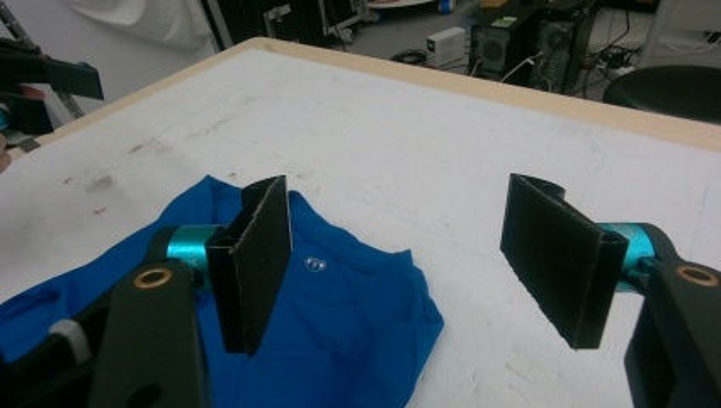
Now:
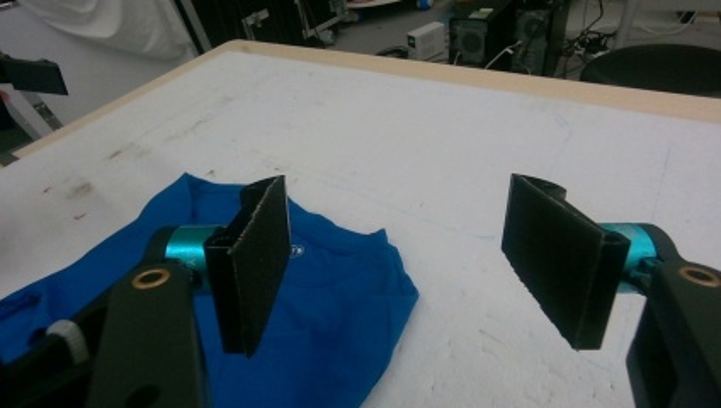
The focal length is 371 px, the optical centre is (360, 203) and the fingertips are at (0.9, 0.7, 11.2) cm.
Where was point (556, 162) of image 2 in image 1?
[588, 190]
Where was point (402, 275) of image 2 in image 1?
[427, 300]
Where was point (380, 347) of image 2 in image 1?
[404, 376]
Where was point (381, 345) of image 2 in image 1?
[405, 374]
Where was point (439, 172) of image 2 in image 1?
[466, 192]
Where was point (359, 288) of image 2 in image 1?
[383, 310]
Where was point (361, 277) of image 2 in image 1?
[385, 299]
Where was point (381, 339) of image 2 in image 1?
[406, 367]
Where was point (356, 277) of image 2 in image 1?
[379, 299]
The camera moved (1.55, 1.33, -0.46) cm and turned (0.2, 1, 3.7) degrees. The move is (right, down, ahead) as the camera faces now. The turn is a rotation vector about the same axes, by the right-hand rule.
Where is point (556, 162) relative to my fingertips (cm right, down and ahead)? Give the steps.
Match in image 1: (588, 190)
Lens distortion: small
Without the rotation = (588, 190) rotated by (-0.2, -1, -3.7) degrees = (578, 177)
Parallax in x = 578 - 556 = 22 px
Pixels from centre = 578 - 360 = 218 px
Depth = (focal length * move right - pixels from centre * move ahead) / parallax = (371 * 1.55 - 218 * (-0.46)) / 22 = (575.05 - (-100.28)) / 22 = 675.33 / 22 = 30.7 cm
Right of the camera: about 16.4 cm
Down from the camera: about -3.4 cm
From the fingertips = (right, down, depth) - fingertips = (16.4, -3.4, 30.7) - (0.9, 0.7, 11.2) = (15.5, -4.1, 19.5) cm
Would closing now pinch that exact spot? no
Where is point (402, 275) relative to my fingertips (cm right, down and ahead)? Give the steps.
Match in image 1: (427, 300)
Lens distortion: small
Without the rotation = (427, 300) rotated by (-0.2, -1, -3.7) degrees = (427, 297)
Parallax in x = 427 - 402 = 25 px
Pixels from centre = 427 - 360 = 67 px
Depth = (focal length * move right - pixels from centre * move ahead) / parallax = (371 * 1.55 - 67 * (-0.46)) / 25 = (575.05 - (-30.82)) / 25 = 605.87 / 25 = 24.2 cm
Right of the camera = (x - centre x) * depth / focal length = (402 - 360) * 24.2 / 371 = 2.7 cm
Down from the camera = (y - centre y) * depth / focal length = (275 - 203) * 24.2 / 371 = 4.7 cm
From the fingertips = (right, down, depth) - fingertips = (2.7, 4.7, 24.2) - (0.9, 0.7, 11.2) = (1.8, 4.0, 13.0) cm
Would closing now pinch that exact spot? no
